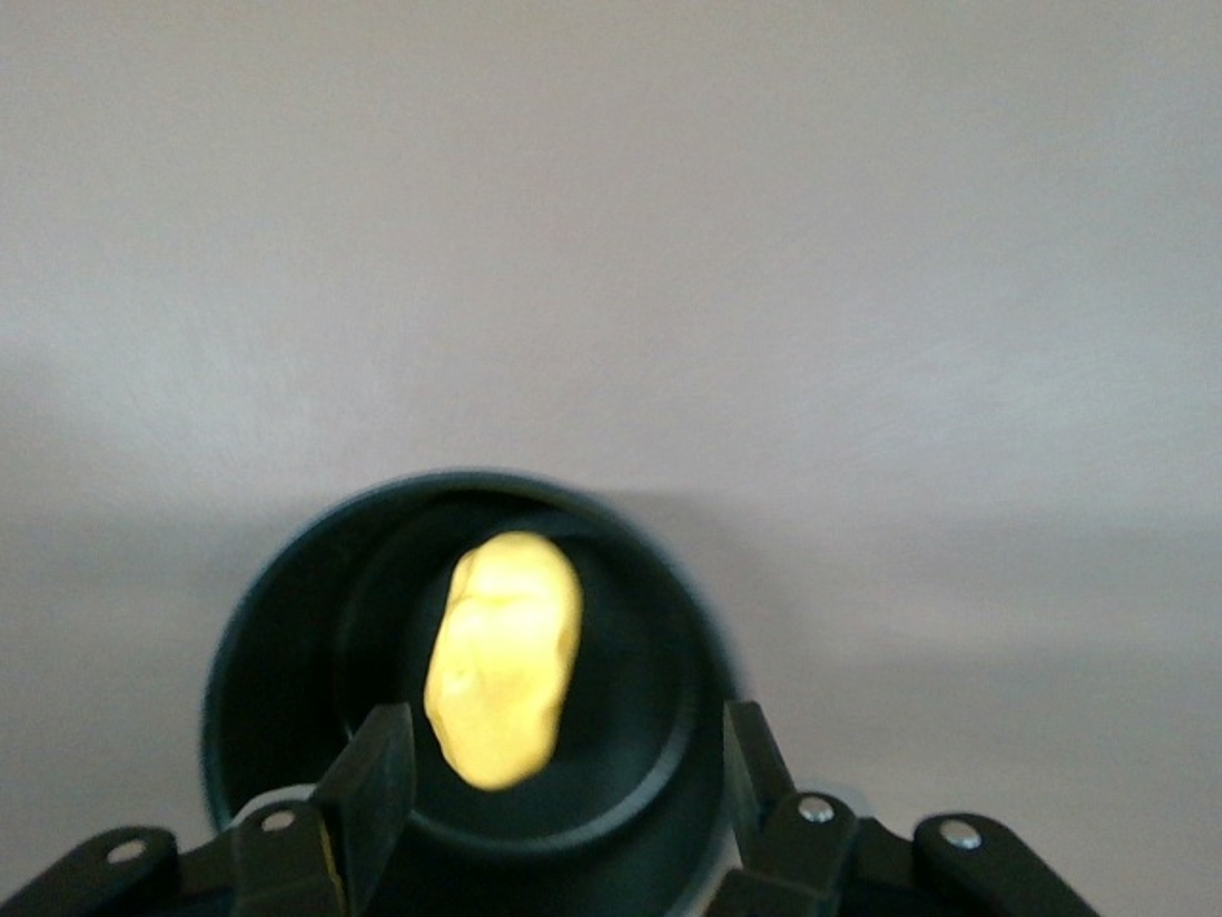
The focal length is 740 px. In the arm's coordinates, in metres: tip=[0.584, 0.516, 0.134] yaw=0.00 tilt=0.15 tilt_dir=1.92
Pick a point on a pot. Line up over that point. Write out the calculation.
Pot: pixel (640, 776)
Where the gripper would land: (604, 615)
Gap right in the picture ~ 0.014 m
Gap up in the picture ~ -0.066 m
Picture right, in the arm's axes = (cos(yaw), sin(yaw)) = (cos(0.00), sin(0.00)) = (1.000, 0.000)
Picture up, in the arm's axes = (-sin(yaw), cos(yaw)) = (0.000, 1.000)
Move = gap right * picture right + gap up * picture up = 0.014 * (1.000, 0.000) + (-0.066) * (0.000, 1.000) = (0.014, -0.066) m
Target = tip + move = (0.584, 0.516) + (0.014, -0.066) = (0.598, 0.450) m
Length of the move = sqrt(0.014**2 + (-0.066)**2) = 0.067 m
Lined up already (within 0.02 m)? 0.067 >= 0.02, so no
